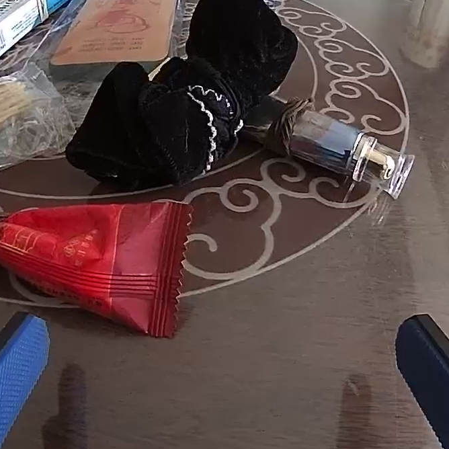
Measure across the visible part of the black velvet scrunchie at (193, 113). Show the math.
Physical size ≈ 9.5 cm
Opposite edges: (96, 180), (274, 13)
Apparent size = √((274 − 96)² + (180 − 13)²) = 244 px
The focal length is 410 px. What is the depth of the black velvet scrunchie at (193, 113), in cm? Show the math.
Depth = focal length × physical size / apparent size = 410 × 9.5 / 244 = 16.0 cm
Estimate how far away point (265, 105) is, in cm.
17.6
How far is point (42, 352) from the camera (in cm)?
10.4
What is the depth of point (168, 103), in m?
0.142
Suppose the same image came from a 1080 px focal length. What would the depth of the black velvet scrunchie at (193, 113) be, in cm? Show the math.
Depth = focal length × physical size / apparent size = 1080 × 9.5 / 244 = 42.0 cm
